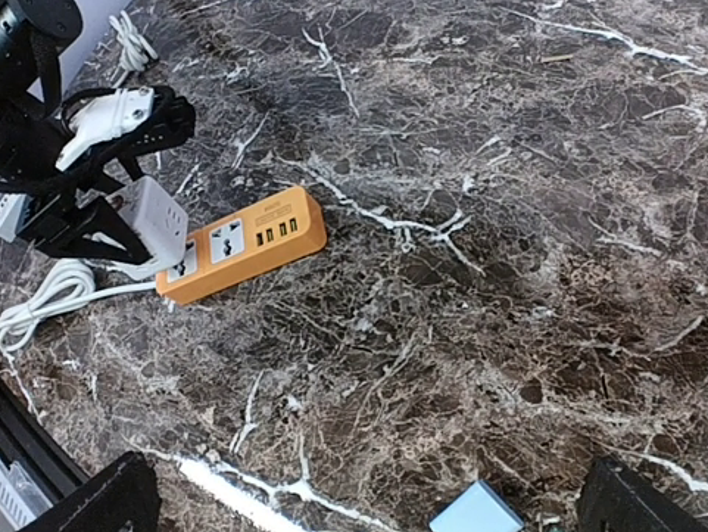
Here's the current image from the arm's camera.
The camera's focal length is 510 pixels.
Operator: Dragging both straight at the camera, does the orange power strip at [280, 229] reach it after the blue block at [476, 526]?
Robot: yes
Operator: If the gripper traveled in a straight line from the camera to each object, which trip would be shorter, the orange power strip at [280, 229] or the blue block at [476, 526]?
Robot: the blue block
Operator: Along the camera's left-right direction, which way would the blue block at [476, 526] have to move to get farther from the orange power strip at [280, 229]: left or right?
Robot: right
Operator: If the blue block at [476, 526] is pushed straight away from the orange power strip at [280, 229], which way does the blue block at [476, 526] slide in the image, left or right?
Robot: right
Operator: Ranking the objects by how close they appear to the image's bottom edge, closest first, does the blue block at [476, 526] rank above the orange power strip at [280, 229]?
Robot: yes
